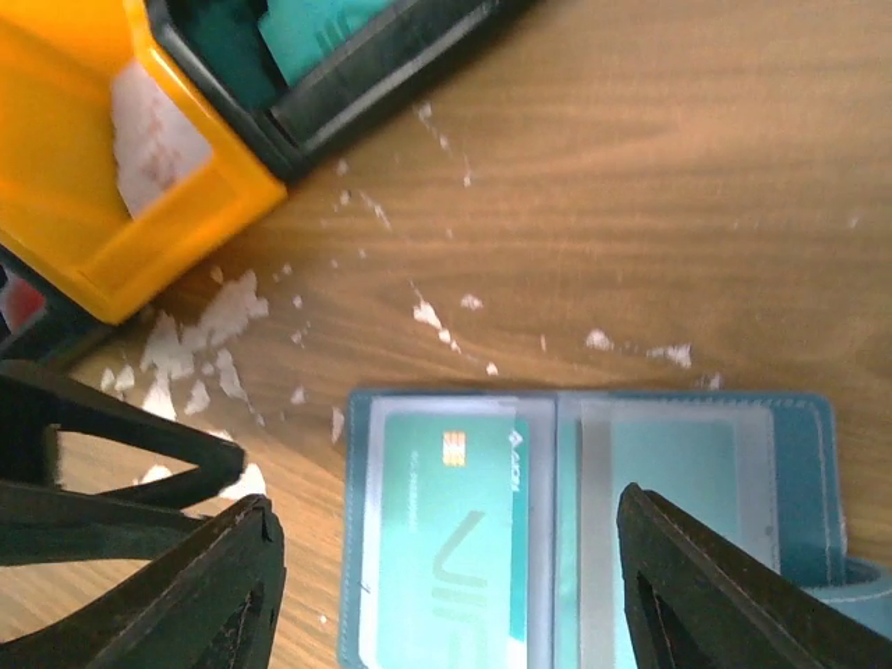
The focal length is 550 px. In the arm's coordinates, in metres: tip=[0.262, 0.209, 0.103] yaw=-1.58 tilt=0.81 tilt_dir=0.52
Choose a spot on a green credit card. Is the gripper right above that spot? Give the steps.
Green credit card: pixel (453, 547)
Going straight down, the gripper lands at: (574, 494)
Offset right in the picture ≈ -0.041 m
Offset up in the picture ≈ -0.017 m
Picture right, in the arm's axes = (cos(yaw), sin(yaw)) = (cos(-1.58), sin(-1.58)) = (-0.009, -1.000)
Picture up, in the arm's axes = (-sin(yaw), cos(yaw)) = (1.000, -0.009)
Move = offset right * picture right + offset up * picture up = -0.041 * (-0.009, -1.000) + (-0.017) * (1.000, -0.009) = (-0.017, 0.041) m
Goal = tip + move = (0.262, 0.209) + (-0.017, 0.041) = (0.245, 0.250) m
Length of the move = sqrt((-0.017)^2 + 0.041^2) = 0.044 m
Lined up (within 0.02 m)? 0.044 >= 0.02, so no
